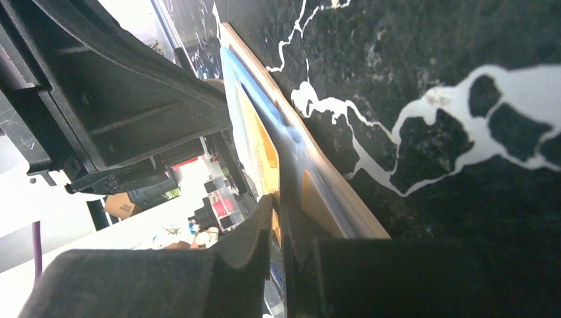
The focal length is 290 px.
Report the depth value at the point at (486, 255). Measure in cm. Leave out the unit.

5.3

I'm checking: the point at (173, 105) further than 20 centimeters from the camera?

No

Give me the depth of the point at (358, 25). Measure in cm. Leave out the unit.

6.0

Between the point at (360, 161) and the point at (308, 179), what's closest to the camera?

point at (360, 161)

